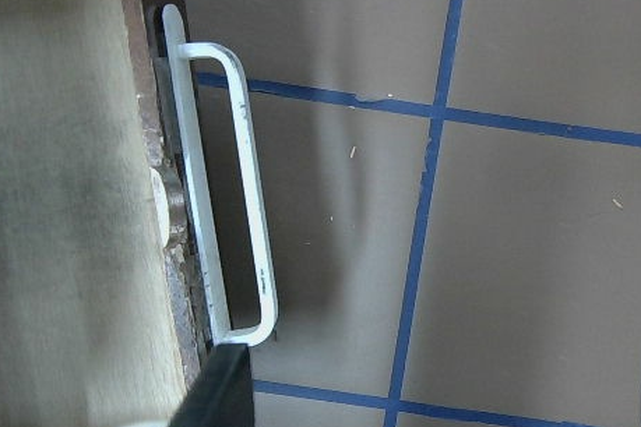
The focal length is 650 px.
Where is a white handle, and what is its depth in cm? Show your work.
Pixel: (182, 52)
Endpoints: (187, 178), (257, 168)
Size in the image = sqrt((257 - 187)^2 + (178 - 168)^2) = 71 px
Actual size ≈ 3.6 cm
Depth = focal length * actual size / size in the image = 650 * 3.6 / 71 = 33.0 cm
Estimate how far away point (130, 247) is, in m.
0.39
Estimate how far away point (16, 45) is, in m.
0.37
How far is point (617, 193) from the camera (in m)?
0.50
